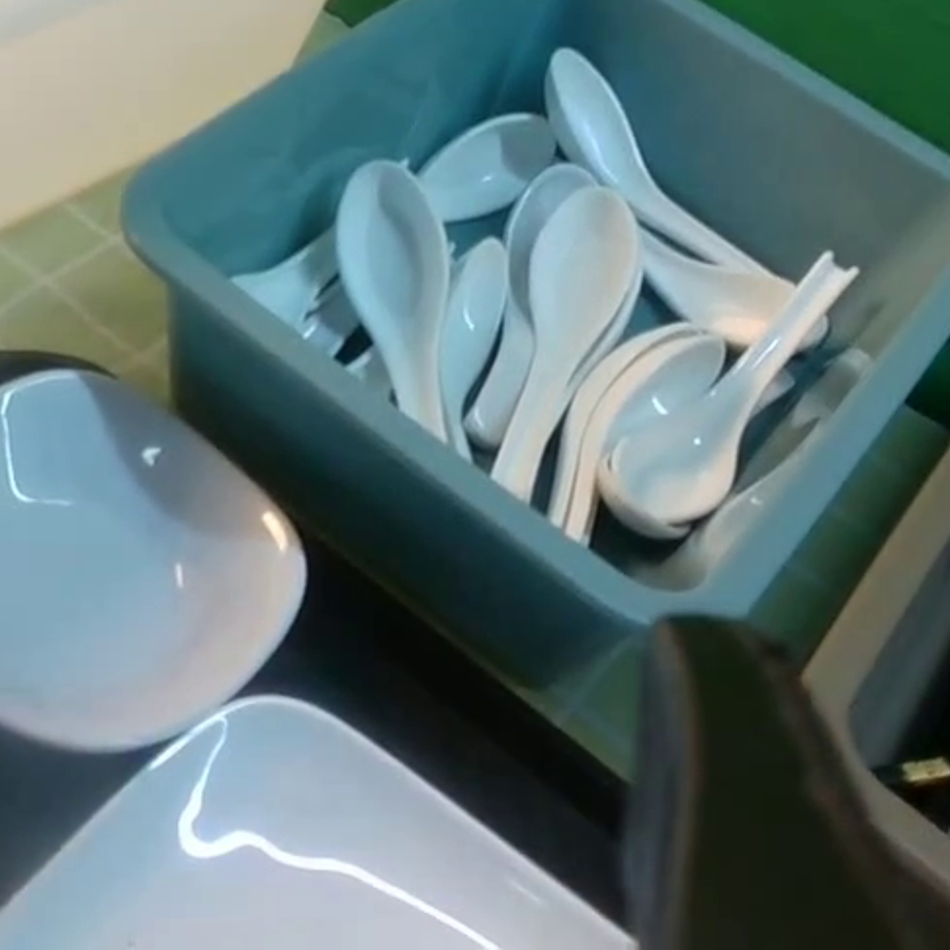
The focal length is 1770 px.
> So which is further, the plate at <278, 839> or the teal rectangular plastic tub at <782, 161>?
The teal rectangular plastic tub is further away.
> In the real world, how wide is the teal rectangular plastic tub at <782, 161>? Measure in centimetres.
roughly 21.5 centimetres
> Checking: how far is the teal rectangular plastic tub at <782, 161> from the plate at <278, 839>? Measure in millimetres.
I get 330 millimetres.
